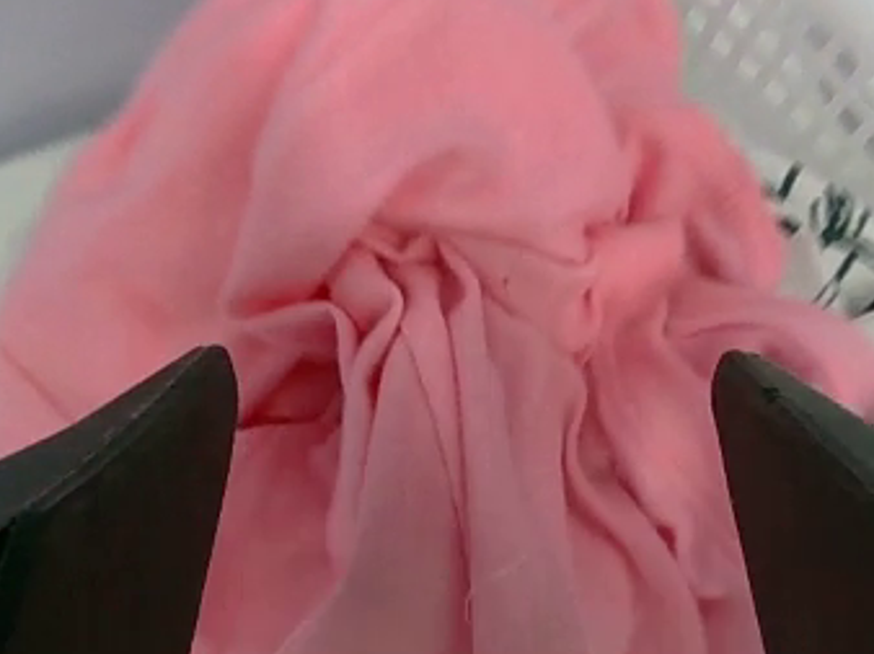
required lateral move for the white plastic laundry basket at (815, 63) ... right
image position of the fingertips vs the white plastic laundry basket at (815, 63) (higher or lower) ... lower
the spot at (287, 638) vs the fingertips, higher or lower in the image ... lower
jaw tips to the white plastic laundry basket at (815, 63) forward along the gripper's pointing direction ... 4.9 in
